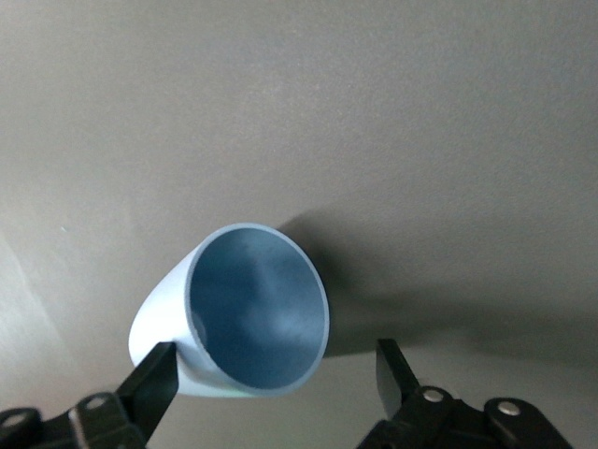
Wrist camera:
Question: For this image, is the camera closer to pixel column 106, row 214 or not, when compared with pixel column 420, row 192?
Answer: No

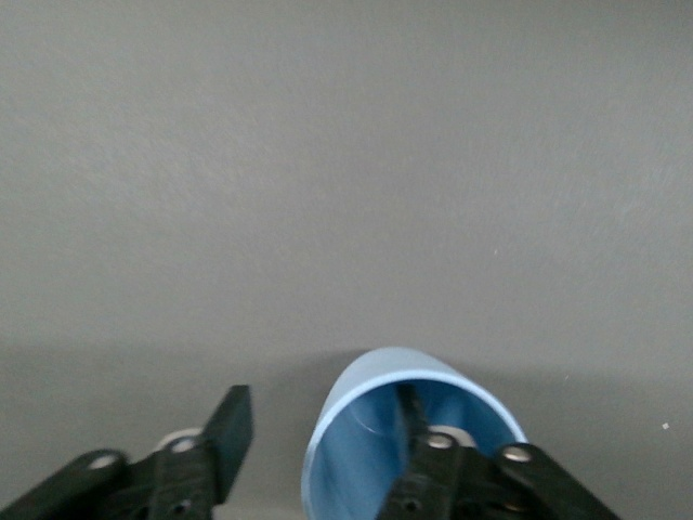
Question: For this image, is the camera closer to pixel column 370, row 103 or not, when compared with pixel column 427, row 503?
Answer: No

